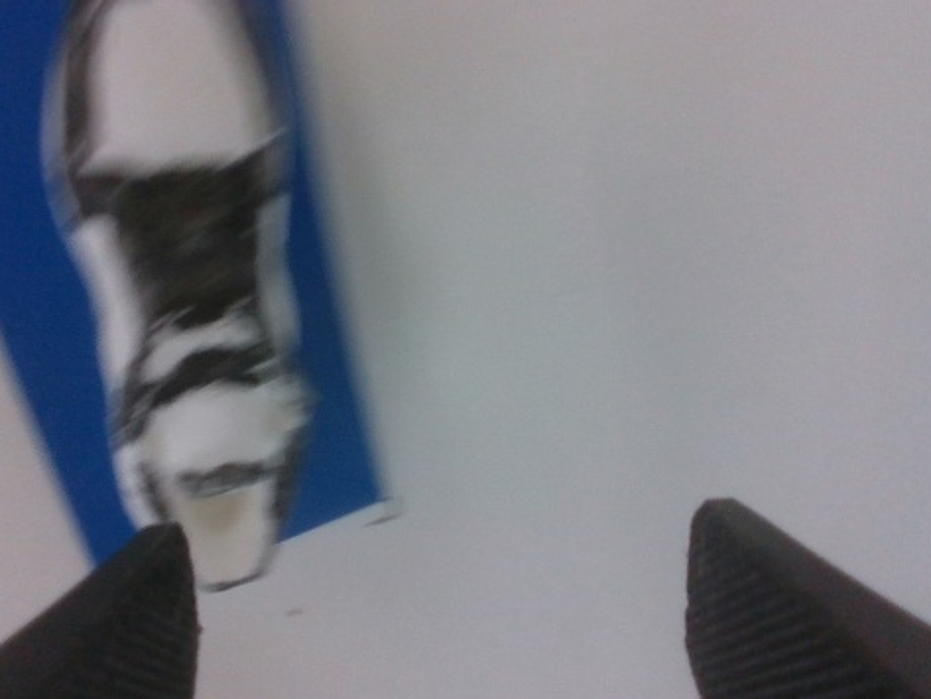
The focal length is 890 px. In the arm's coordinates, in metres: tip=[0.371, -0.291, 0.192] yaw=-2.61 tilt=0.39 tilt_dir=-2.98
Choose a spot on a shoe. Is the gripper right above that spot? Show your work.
Shoe: at (189, 296)
Spot straight below the gripper: (253, 253)
Offset right in the picture ~ -0.018 m
Offset up in the picture ~ -0.008 m
Picture right, in the arm's axes = (cos(yaw), sin(yaw)) = (cos(-2.61), sin(-2.61)) = (-0.862, -0.507)
Picture up, in the arm's axes = (-sin(yaw), cos(yaw)) = (0.507, -0.862)
Move = offset right * picture right + offset up * picture up = -0.018 * (-0.862, -0.507) + (-0.008) * (0.507, -0.862) = (0.011, 0.016) m
New position = tip + move = (0.371, -0.291) + (0.011, 0.016) = (0.382, -0.275) m
Length of the move = sqrt(0.011**2 + 0.016**2) = 0.019 m
Lined up (within 0.02 m)? 0.019 < 0.02, so yes
